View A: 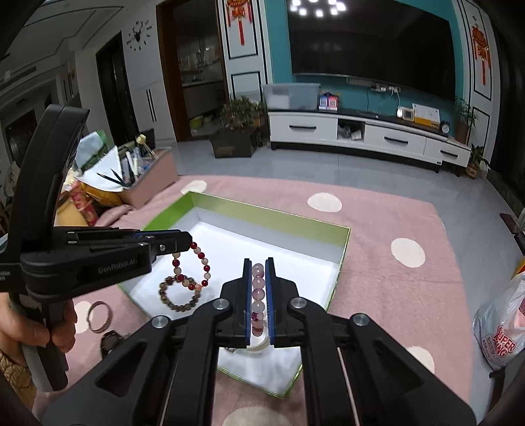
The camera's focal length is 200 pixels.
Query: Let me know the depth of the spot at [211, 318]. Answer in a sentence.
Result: It's 67 mm away.
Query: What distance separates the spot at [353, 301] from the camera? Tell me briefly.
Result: Roughly 230 mm.
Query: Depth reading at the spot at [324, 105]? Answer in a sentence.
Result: It's about 1508 mm away.
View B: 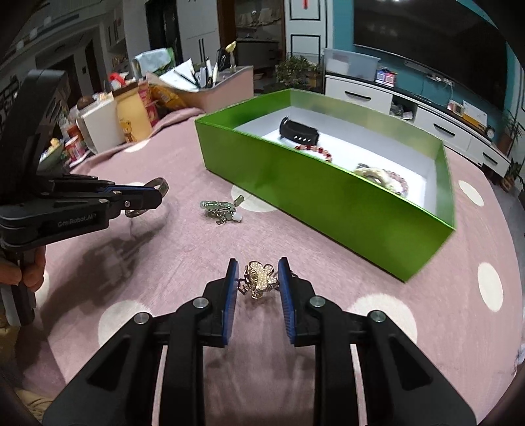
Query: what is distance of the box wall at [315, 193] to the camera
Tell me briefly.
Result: About 158 mm.
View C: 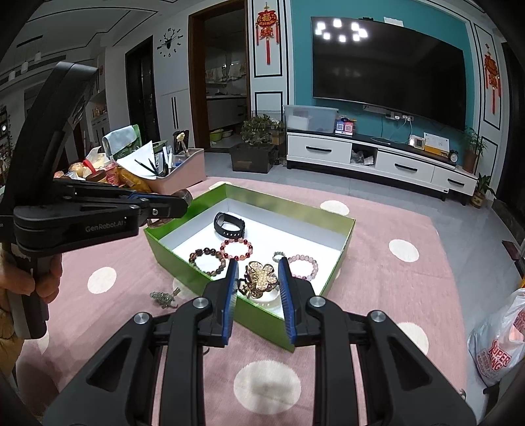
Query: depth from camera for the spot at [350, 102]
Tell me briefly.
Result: Estimated at 1637 mm.
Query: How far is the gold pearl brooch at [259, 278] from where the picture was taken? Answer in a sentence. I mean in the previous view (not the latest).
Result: The depth is 115 mm.
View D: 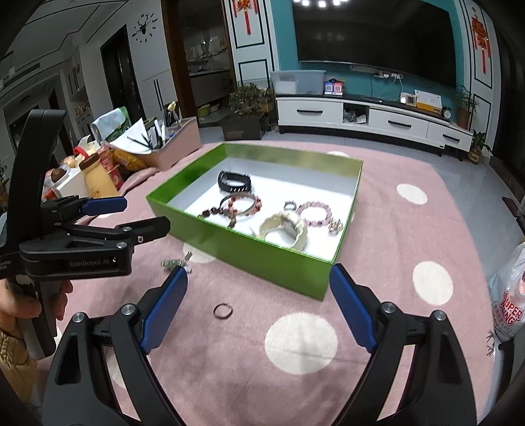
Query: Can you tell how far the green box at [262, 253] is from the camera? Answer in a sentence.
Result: I'd say 194 mm.
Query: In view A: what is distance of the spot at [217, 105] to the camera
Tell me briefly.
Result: Looks like 3375 mm.
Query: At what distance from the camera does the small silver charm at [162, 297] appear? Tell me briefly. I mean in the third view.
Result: Maybe 249 mm.
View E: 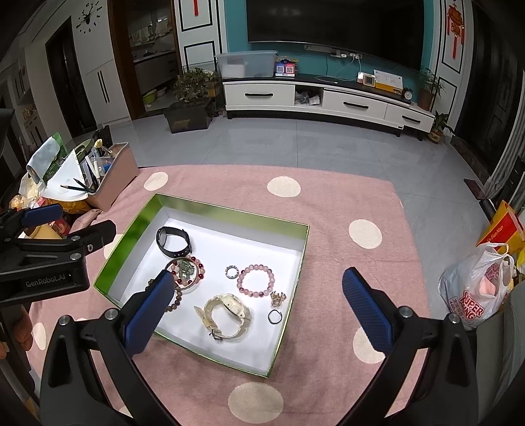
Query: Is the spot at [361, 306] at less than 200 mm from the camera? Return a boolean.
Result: true
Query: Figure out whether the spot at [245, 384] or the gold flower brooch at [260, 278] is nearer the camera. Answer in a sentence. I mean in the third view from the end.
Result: I'd say the gold flower brooch at [260, 278].
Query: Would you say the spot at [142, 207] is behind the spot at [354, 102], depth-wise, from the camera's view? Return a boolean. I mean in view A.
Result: false
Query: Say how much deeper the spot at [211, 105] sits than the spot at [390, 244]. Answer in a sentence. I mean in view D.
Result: I'd say 2973 mm.
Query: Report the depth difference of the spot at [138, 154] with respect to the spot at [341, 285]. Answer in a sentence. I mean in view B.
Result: The spot at [138, 154] is 185 mm farther back.
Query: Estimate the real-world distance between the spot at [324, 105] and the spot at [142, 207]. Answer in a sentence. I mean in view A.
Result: That's roughly 1640 mm.
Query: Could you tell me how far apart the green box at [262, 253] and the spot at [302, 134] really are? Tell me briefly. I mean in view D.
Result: About 1830 mm, straight-line.
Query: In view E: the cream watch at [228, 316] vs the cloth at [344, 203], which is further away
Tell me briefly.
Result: The cloth, I'd say.
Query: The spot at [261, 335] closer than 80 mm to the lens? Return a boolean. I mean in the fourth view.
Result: false
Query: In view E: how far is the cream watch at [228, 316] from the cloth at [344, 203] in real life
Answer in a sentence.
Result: They're about 315 mm apart.
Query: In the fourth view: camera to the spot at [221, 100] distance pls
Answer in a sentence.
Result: It's 3390 mm away.
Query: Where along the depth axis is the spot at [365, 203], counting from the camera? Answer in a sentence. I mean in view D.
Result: That's 314 mm.
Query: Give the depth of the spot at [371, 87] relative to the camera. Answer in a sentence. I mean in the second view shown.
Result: It's about 1237 mm away.
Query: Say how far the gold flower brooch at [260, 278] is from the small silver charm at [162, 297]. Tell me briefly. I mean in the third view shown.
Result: Best guess: 208 mm.
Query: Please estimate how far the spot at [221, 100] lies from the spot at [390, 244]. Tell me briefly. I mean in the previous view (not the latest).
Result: 3941 mm
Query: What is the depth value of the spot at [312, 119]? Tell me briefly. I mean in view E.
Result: Roughly 1635 mm from the viewpoint.
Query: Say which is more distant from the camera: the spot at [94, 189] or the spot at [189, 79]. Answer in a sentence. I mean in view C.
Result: I'd go with the spot at [189, 79].
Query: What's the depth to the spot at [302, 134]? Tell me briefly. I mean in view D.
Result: Approximately 1794 mm.
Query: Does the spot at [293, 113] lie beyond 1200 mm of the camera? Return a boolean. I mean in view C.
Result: true
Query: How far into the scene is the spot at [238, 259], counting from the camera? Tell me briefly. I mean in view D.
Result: 231 mm from the camera.
